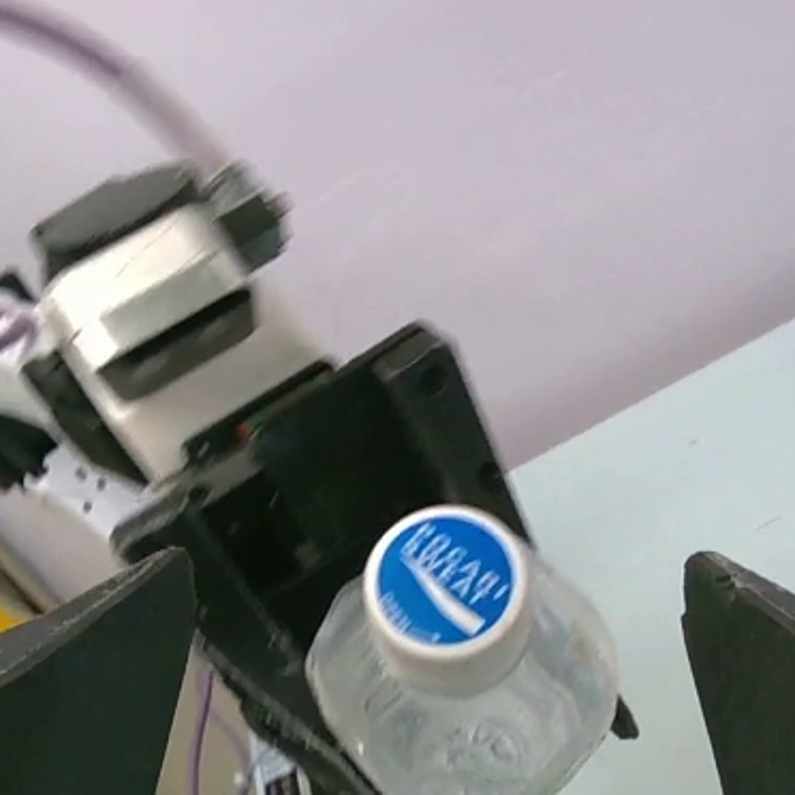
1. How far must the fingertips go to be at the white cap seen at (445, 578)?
0.004 metres.
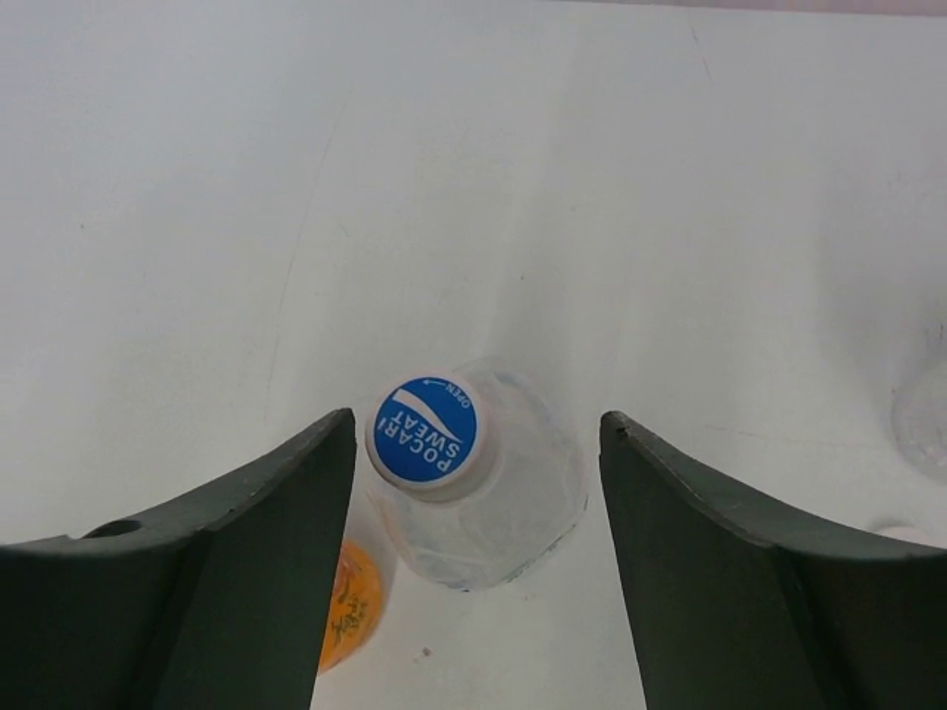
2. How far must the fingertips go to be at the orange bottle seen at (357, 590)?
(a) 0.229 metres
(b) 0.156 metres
(b) 0.156 metres
